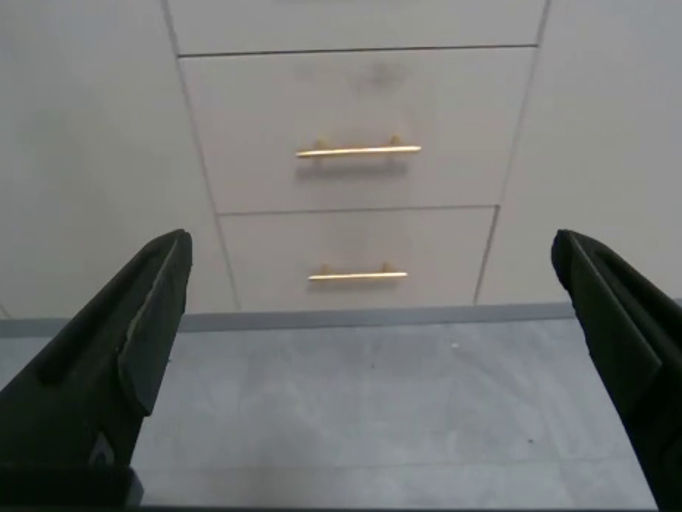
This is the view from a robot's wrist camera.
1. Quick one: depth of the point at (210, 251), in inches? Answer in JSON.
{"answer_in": 28.4}
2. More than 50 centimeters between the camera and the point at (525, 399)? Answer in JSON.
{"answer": true}
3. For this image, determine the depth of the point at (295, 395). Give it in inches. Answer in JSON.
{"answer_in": 29.7}
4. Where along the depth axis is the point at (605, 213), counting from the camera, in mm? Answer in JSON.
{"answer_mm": 709}
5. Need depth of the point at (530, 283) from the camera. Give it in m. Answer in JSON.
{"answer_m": 0.815}
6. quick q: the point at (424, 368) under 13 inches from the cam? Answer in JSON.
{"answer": false}
